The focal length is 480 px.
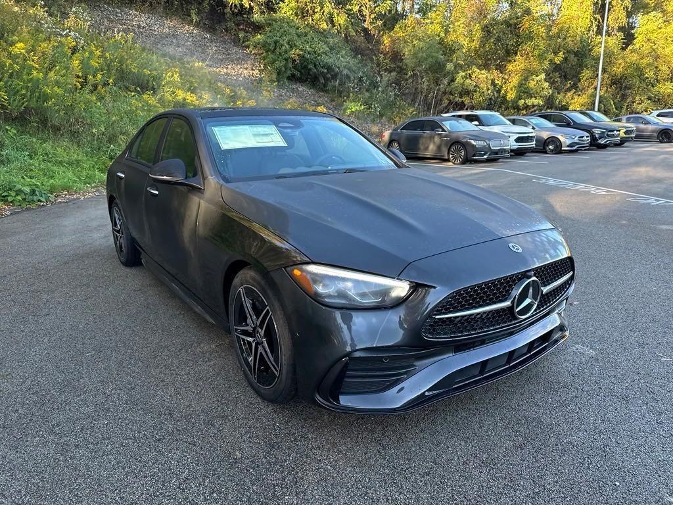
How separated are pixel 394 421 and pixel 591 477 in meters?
0.92

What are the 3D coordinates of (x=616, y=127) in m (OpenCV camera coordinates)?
(11.21, -4.98, 19.17)

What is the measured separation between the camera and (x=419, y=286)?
2092 millimetres

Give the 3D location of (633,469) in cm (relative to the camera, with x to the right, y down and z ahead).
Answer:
(133, 97, 216)

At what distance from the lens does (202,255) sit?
117 inches

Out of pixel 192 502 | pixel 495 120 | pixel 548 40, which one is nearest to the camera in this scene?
pixel 192 502

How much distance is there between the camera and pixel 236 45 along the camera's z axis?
75.2 ft

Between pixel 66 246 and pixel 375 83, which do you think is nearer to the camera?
pixel 66 246

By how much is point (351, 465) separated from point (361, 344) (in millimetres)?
602

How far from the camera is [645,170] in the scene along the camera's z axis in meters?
12.2

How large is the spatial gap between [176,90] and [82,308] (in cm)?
1222

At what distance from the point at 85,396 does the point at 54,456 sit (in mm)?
494

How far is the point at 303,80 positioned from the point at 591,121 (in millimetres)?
12789

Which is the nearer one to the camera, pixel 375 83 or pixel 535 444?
pixel 535 444

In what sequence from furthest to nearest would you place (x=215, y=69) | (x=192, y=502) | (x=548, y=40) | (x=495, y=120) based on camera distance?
(x=548, y=40)
(x=215, y=69)
(x=495, y=120)
(x=192, y=502)

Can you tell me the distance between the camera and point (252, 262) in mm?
2465

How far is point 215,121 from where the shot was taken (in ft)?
11.4

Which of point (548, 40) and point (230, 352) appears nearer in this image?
point (230, 352)

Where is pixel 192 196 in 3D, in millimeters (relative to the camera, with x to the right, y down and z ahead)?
(-931, -360, 3107)

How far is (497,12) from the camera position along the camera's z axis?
86.6ft

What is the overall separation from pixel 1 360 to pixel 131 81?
12938 mm

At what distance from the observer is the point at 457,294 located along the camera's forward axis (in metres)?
2.12

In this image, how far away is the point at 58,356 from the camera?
3.17 meters
